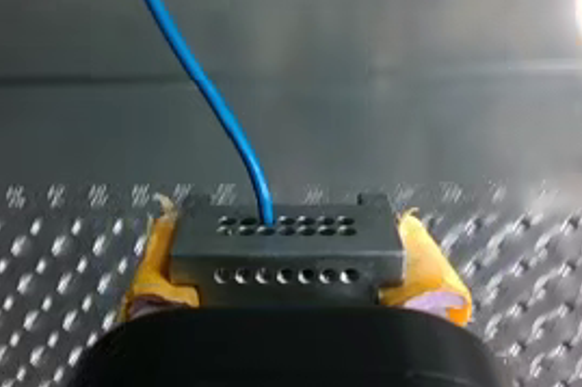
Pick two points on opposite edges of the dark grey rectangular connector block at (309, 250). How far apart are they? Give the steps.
True size: about 4.3 cm
Edge pixels: (171, 252), (401, 249)
Size in the image = sqrt((401 - 171)^2 + (252 - 249)^2) = 230 px
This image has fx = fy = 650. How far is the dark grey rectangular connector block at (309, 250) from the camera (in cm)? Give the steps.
Depth = focal length * true size / size in the image = 650 * 4.3 / 230 = 12.2 cm
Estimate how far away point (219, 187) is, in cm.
29.4
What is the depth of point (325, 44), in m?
0.272
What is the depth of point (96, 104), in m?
0.290
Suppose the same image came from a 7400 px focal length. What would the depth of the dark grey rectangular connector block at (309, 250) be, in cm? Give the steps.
Depth = focal length * true size / size in the image = 7400 * 4.3 / 230 = 138.3 cm
